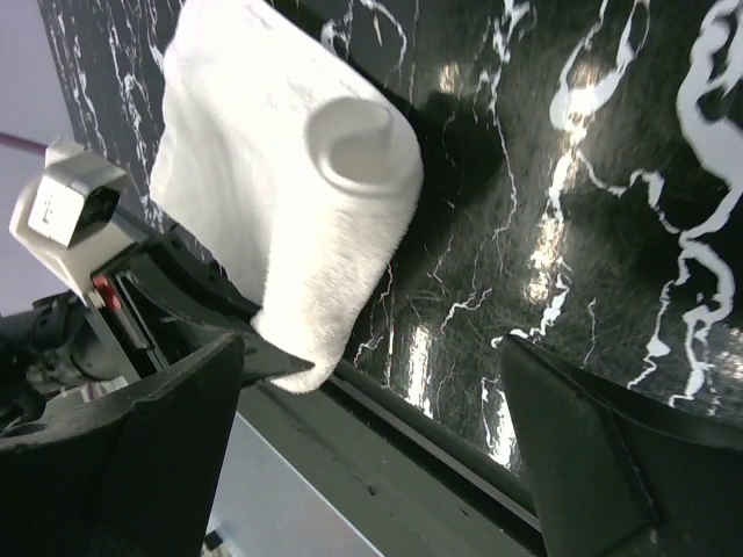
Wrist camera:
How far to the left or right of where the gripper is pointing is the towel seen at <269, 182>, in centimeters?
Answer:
left 6.2
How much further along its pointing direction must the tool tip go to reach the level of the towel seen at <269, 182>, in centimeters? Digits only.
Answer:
14.2
